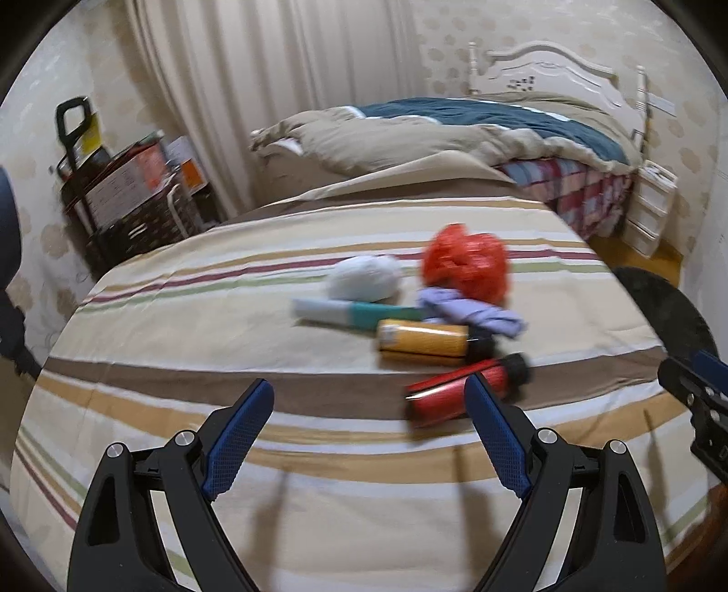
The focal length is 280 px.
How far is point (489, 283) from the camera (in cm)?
16.9
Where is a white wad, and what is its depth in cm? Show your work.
Pixel: (364, 278)
Endpoints: (326, 276), (401, 280)
Span in the image = sqrt((401 - 326)**2 + (280 - 276)**2) = 75 px
Physical span ~ 5.3 cm
Distance from the camera = focal length * physical span / span in the image = 280 * 5.3 / 75 = 19.8 cm
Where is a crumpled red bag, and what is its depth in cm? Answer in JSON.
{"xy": [464, 262], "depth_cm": 17.7}
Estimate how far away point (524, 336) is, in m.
0.166
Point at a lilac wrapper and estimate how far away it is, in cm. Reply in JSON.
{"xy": [472, 312], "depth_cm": 16.1}
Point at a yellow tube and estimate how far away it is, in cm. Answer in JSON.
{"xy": [427, 342], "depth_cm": 15.3}
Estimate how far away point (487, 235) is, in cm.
18.1
